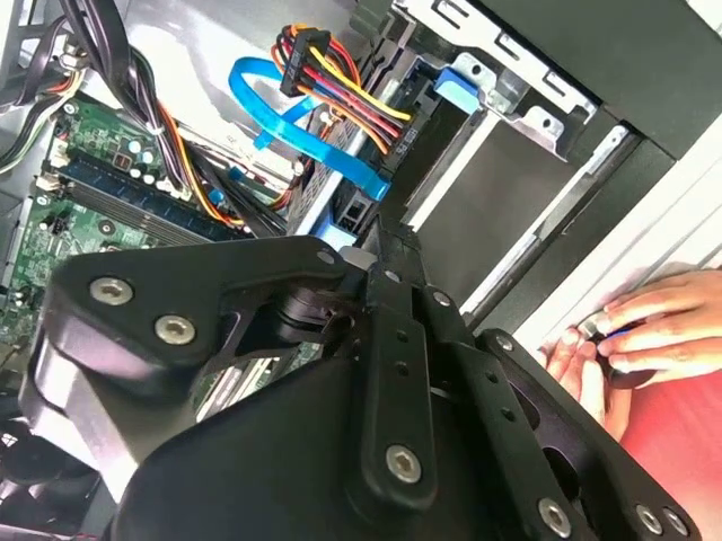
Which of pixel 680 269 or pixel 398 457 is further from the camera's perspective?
pixel 680 269

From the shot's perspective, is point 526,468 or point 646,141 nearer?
point 526,468

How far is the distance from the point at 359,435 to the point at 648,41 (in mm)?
158

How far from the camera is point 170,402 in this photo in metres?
0.073

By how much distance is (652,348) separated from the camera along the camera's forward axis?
1.272 feet

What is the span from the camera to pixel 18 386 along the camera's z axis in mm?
350

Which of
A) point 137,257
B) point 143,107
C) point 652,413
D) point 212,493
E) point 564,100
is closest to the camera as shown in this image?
point 212,493

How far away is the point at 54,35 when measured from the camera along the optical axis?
0.665ft

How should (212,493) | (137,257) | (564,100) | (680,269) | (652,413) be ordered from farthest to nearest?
1. (652,413)
2. (680,269)
3. (564,100)
4. (137,257)
5. (212,493)

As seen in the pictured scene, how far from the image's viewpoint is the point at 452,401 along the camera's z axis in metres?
0.095

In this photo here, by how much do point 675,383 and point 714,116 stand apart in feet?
1.359

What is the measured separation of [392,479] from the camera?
0.204 feet

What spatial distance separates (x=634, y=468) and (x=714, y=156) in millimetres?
378

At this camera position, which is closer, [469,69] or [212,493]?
[212,493]

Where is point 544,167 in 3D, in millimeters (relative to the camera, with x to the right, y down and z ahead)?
(90, -49, 217)

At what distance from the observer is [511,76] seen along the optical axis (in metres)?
0.165

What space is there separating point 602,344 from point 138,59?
0.430m

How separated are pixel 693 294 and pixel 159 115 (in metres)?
0.441

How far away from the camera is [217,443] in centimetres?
6.3

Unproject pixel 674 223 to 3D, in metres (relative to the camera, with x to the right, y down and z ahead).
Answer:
(0.279, -0.038, 0.392)

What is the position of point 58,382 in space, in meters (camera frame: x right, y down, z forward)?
(-0.048, 0.018, 0.070)

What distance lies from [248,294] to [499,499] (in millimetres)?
61

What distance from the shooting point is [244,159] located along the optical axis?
0.270 metres
